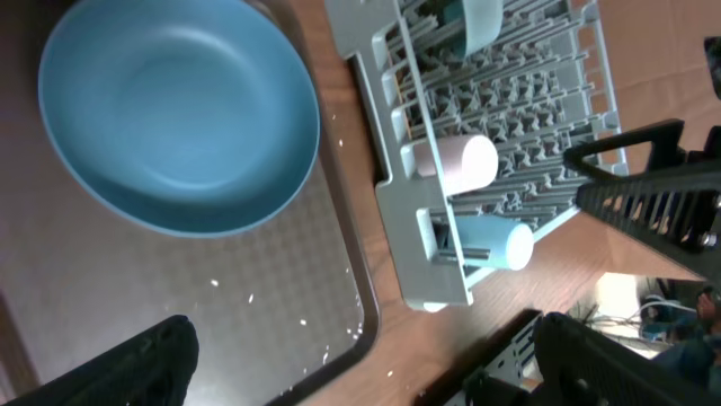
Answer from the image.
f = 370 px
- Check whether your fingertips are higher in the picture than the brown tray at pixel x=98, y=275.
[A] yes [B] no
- B
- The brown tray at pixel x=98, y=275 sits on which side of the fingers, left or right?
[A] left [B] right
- A
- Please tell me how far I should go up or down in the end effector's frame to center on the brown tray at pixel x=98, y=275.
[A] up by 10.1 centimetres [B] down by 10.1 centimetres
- B
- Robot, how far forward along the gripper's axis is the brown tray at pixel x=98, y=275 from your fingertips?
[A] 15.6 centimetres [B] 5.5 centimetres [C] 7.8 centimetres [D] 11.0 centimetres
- A
